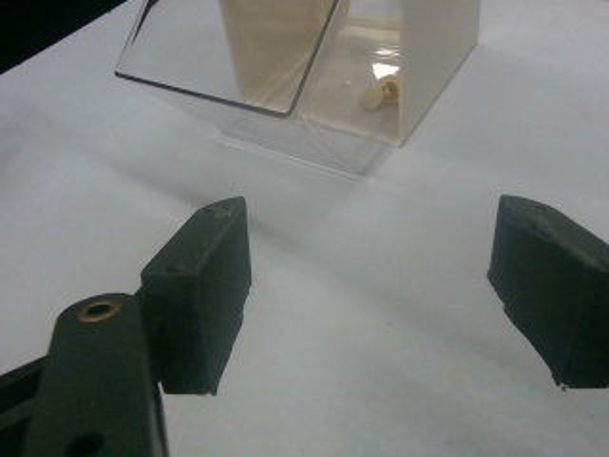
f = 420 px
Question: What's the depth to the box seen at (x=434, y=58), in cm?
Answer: About 25.2 centimeters from the camera.

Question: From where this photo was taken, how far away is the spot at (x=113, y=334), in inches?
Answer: 2.6 inches, roughly.

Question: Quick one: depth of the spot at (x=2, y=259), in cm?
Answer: Roughly 27.9 centimeters from the viewpoint.

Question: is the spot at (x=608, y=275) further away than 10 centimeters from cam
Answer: No

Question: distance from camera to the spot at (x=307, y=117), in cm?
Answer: 28.9 centimeters or so.

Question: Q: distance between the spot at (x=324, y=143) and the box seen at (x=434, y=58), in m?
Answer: Somewhere around 0.087 meters.

